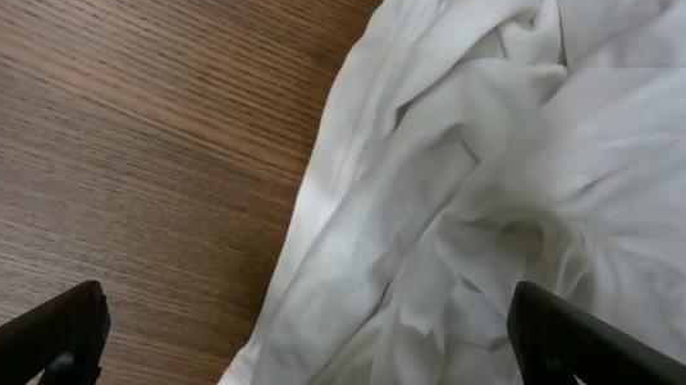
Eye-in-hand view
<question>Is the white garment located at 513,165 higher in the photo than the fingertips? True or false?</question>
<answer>True.</answer>
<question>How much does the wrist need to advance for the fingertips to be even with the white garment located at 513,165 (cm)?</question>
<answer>7.3 centimetres.</answer>
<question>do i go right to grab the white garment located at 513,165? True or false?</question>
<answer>True.</answer>
